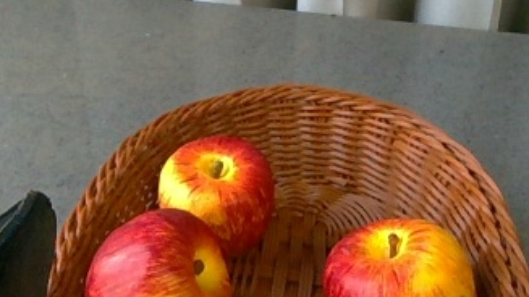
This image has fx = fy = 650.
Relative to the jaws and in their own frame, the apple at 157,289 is 51 mm to the left, 160 mm down and 127 mm forward.
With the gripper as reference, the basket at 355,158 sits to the right.
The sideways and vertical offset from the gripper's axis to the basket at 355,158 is 63 mm to the right and 200 mm down.
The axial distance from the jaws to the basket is 279 mm.
